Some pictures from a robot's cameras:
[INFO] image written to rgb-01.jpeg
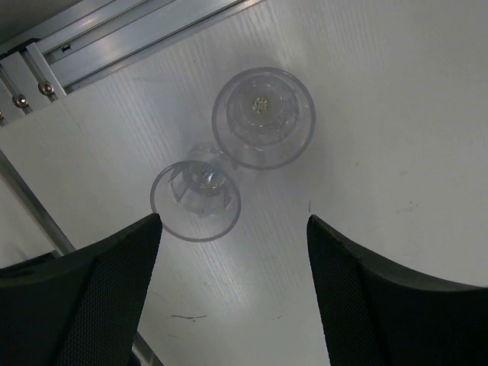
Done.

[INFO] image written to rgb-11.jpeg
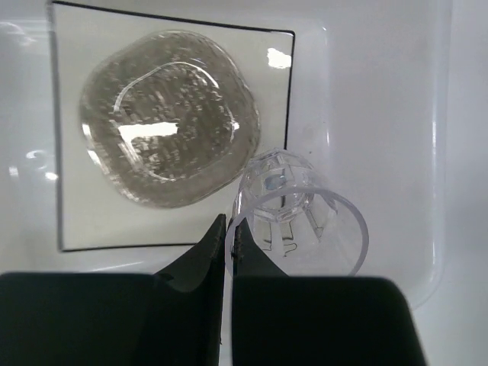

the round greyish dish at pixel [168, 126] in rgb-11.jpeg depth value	10.8 inches
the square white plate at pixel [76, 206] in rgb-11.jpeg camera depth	10.9 inches
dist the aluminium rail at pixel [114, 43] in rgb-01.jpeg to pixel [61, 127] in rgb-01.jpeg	3.4 inches
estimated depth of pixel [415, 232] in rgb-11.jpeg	15.6 inches
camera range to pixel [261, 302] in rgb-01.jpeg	13.2 inches
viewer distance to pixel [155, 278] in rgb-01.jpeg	12.9 inches
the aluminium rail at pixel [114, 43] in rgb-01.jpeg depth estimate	9.8 inches
